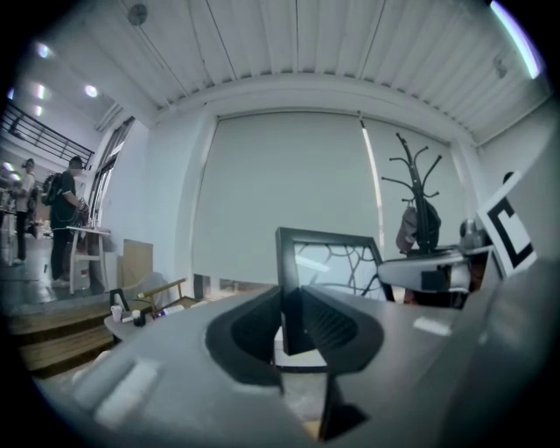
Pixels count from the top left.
the surface at column 254, row 153 depth from viewpoint	1.134 m.
depth at the surface at column 349, row 163	1.068 m.
depth of the surface at column 208, row 242	1.043 m.
